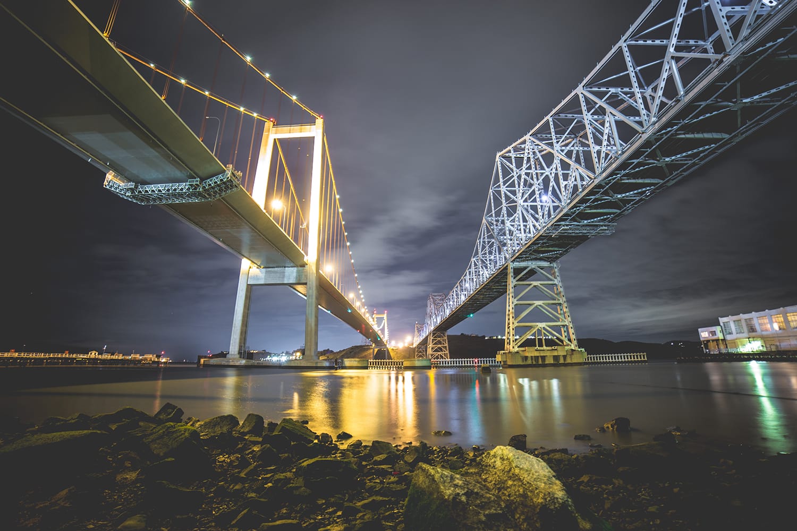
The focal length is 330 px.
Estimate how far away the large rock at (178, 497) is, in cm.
186.7
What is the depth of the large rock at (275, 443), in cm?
299.4
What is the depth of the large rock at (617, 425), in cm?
377.2
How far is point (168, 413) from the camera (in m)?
4.438
